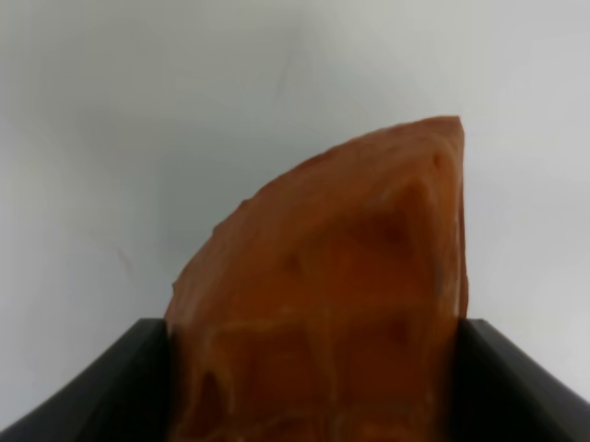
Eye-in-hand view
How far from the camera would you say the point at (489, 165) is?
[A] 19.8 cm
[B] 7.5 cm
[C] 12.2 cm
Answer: [A] 19.8 cm
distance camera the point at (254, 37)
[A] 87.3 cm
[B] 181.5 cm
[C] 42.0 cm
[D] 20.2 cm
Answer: [D] 20.2 cm
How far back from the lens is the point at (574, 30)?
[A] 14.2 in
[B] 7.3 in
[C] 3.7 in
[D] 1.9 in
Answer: [B] 7.3 in
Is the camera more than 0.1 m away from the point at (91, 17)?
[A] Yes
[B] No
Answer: [A] Yes
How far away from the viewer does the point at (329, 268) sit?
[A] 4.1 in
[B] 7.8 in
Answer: [A] 4.1 in
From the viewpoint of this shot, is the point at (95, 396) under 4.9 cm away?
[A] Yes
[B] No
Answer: [B] No
